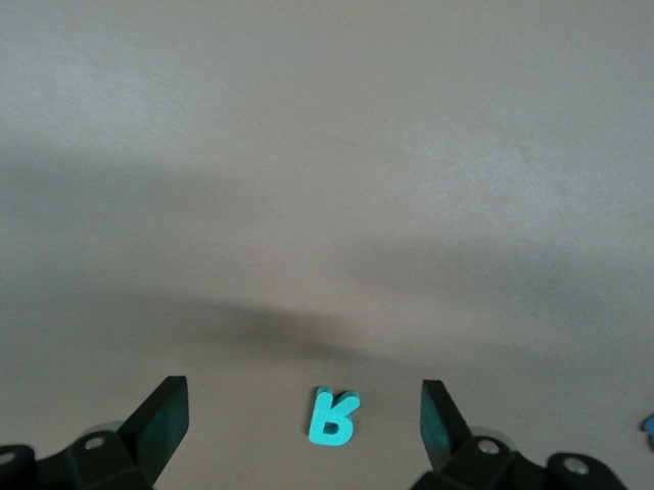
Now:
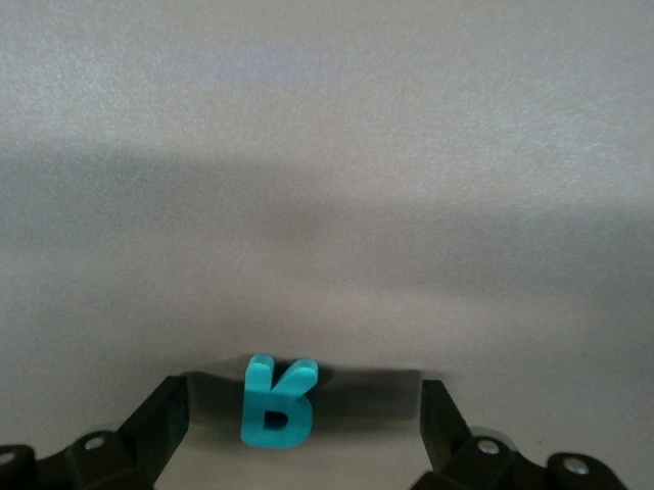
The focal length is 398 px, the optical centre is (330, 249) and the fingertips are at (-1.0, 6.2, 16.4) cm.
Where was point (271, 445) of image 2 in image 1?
[326, 442]
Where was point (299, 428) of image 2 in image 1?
[346, 433]
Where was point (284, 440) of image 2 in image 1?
[335, 440]
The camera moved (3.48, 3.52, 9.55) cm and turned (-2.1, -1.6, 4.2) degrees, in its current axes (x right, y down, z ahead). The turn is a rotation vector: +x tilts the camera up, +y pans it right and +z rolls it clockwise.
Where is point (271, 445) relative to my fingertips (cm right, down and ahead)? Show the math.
Match in image 1: (326, 442)
Lens distortion: small
Without the rotation = (326, 442) rotated by (2.1, 1.6, -4.2) degrees = (350, 424)
Shift in x = 350 - 271 = 79 px
Pixels from centre = 350 - 330 = 20 px
Depth = (focal length · move right - pixels from centre · move ahead) / shift = (398 · 3.48 - 20 · 9.55) / 79 = (1385.04 - 191) / 79 = 1194.04 / 79 = 15.1 cm
Right of the camera = (x - centre x) · depth / focal length = (271 - 330) · 15.1 / 398 = -2.2 cm
Down from the camera = (y - centre y) · depth / focal length = (445 - 249) · 15.1 / 398 = 7.4 cm
From the fingertips = (right, down, depth) - fingertips = (-2.2, 7.4, 15.1) - (-1.0, 6.2, 16.4) = (-1.2, 1.2, -1.3) cm
Between the fingers? maybe
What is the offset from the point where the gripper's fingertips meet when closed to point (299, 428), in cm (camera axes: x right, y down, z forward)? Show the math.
Match in image 1: (346, 433)
Lens distortion: small
Without the rotation = (346, 433) rotated by (2.1, 1.6, -4.2) degrees = (370, 414)
Shift in x = 370 - 299 = 71 px
Pixels from centre = 370 - 330 = 40 px
Depth = (focal length · move right - pixels from centre · move ahead) / shift = (398 · 3.48 - 40 · 9.55) / 71 = (1385.04 - 382) / 71 = 1003.04 / 71 = 14.1 cm
Right of the camera = (x - centre x) · depth / focal length = (299 - 330) · 14.1 / 398 = -1.1 cm
Down from the camera = (y - centre y) · depth / focal length = (428 - 249) · 14.1 / 398 = 6.3 cm
From the fingertips = (right, down, depth) - fingertips = (-1.1, 6.3, 14.1) - (-1.0, 6.2, 16.4) = (-0.1, 0.1, -2.3) cm
Between the fingers? yes
